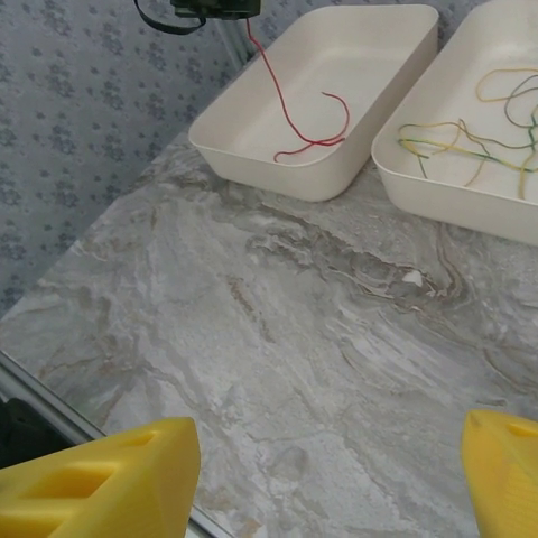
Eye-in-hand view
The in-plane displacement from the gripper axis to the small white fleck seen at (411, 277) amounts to 93mm to the right and 134mm down.
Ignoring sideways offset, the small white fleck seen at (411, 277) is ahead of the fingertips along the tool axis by 348mm.
